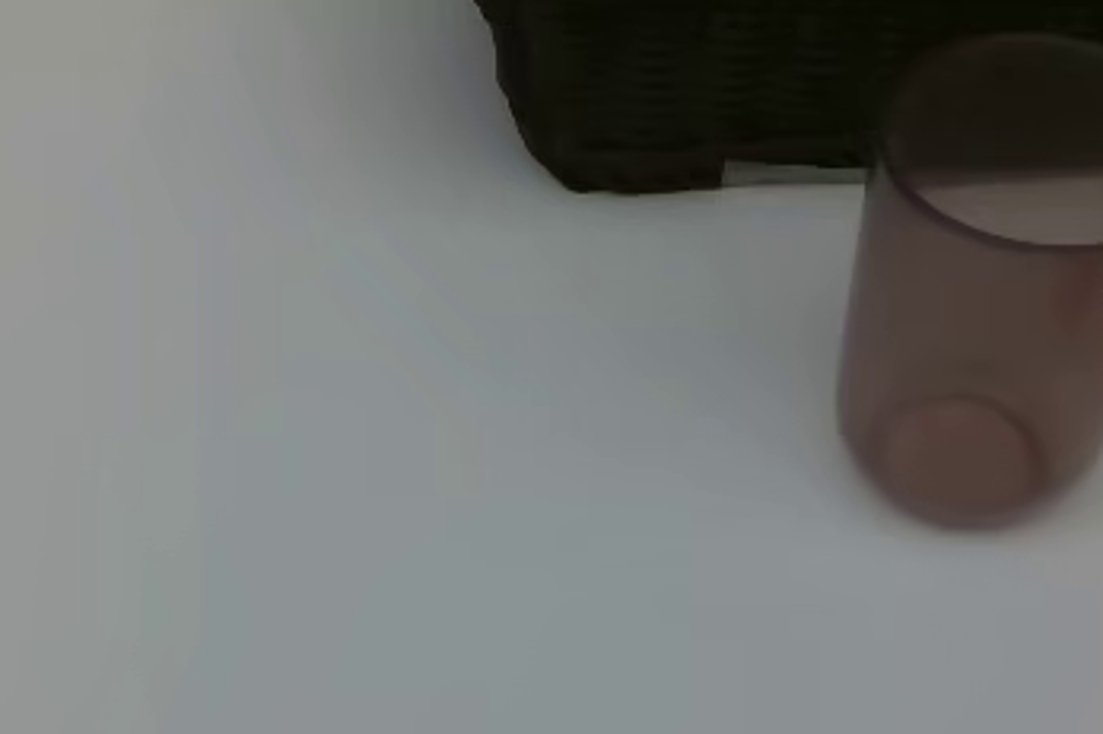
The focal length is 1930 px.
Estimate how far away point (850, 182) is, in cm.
54.6
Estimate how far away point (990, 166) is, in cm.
40.7
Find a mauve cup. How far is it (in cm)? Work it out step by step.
Position in the image: (1041, 176)
Edges: (900, 505), (1091, 44)
Apparent size = sqrt((1091 - 900)**2 + (505 - 44)**2) = 499 px
True size ~ 11.4 cm
Depth = focal length * true size / apparent size = 1930 * 11.4 / 499 = 44.1 cm
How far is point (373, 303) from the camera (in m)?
0.527
